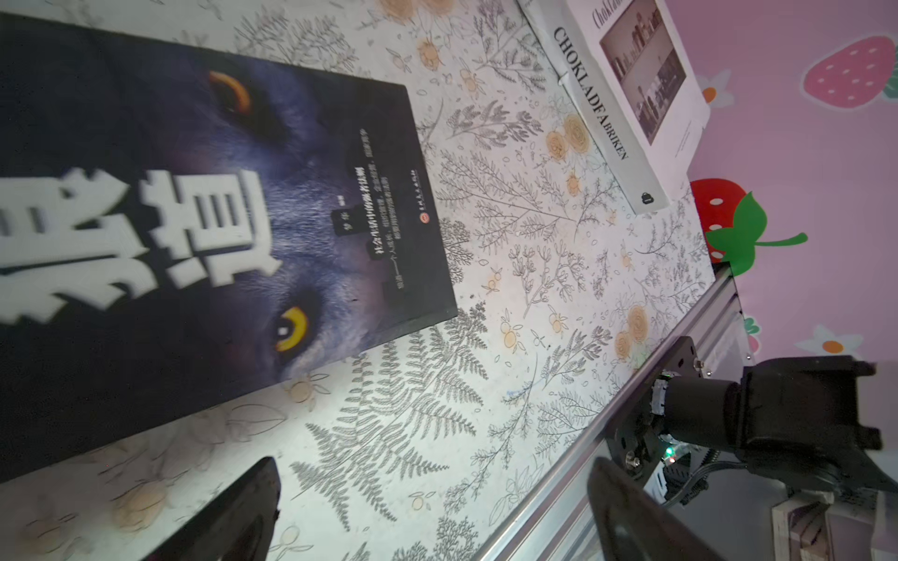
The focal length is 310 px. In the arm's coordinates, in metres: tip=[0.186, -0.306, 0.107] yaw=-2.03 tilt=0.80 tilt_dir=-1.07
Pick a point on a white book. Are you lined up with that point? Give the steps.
White book: pixel (612, 45)
Spot straight below the gripper: (343, 416)
Gap right in the image ≈ 0.231 m
Gap up in the image ≈ 0.305 m
Image right, in the arm's axes = (cos(yaw), sin(yaw)) = (cos(-2.03), sin(-2.03)) = (-0.443, -0.896)
Image up, in the arm's axes = (-sin(yaw), cos(yaw)) = (0.896, -0.443)
Move = gap right × image right + gap up × image up = 0.231 × (-0.443, -0.896) + 0.305 × (0.896, -0.443) = (0.171, -0.342) m
New position = tip + move = (0.186, -0.306) + (0.171, -0.342) = (0.357, -0.648) m
Distance to move = √(0.171² + (-0.342)²) = 0.382 m
Lined up (within 0.02 m)? 0.382 ≥ 0.02, so no
